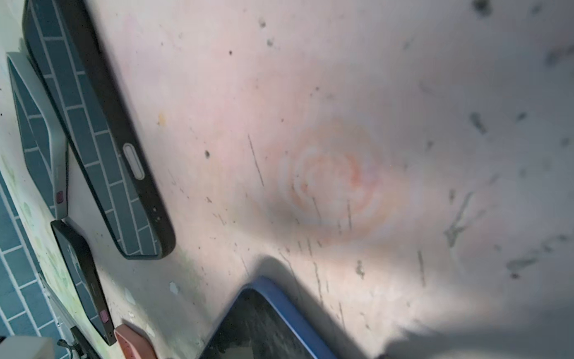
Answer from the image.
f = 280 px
[request] please estimate depth for the spot at (401,99)
Options: 7.1 centimeters | 4.1 centimeters
[reply] 7.1 centimeters
[request] the camera and the spot at (566,354) less than 3 centimeters apart?
Options: Yes | No
[reply] No
[request] Is the distance from the camera to the spot at (13,292) greater than the distance to the spot at (403,314)?
Options: No | Yes
[reply] Yes
[request] Judging from the image, how far is the spot at (346,283) from the spot at (346,56)?
Options: 9.5 centimeters | 6.5 centimeters
[reply] 6.5 centimeters
[request] what is distance of the spot at (346,283) to the camera
Options: 20.2 centimeters | 9.3 centimeters
[reply] 9.3 centimeters
